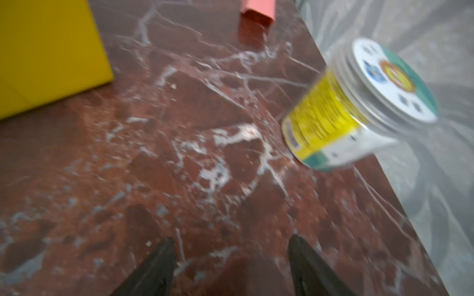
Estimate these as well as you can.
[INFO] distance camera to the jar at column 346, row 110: 12.1 cm
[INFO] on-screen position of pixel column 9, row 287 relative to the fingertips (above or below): Below
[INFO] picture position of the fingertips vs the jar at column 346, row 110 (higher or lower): Lower
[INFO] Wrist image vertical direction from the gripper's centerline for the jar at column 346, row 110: Up
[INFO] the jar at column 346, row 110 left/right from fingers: 8.3 cm right
